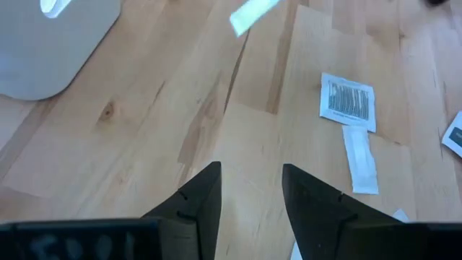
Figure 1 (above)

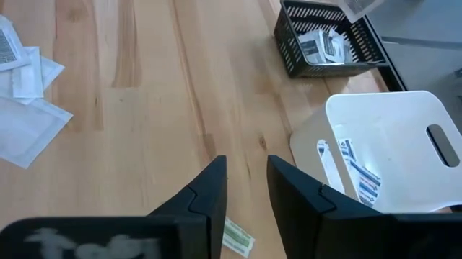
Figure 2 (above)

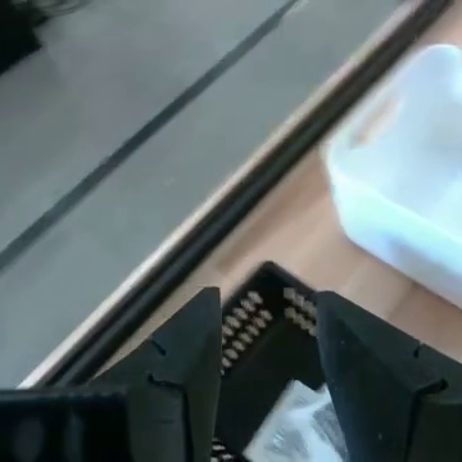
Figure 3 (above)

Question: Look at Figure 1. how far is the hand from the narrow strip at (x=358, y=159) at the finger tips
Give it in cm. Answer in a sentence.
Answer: The narrow strip at (x=358, y=159) is 13.3 cm away.

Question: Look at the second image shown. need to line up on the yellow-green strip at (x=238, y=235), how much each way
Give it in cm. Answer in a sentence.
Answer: It needs 0.3 cm to the left and 12.8 cm down.

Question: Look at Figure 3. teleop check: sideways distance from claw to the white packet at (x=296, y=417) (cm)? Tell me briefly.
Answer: Something like 2.6 cm to the right.

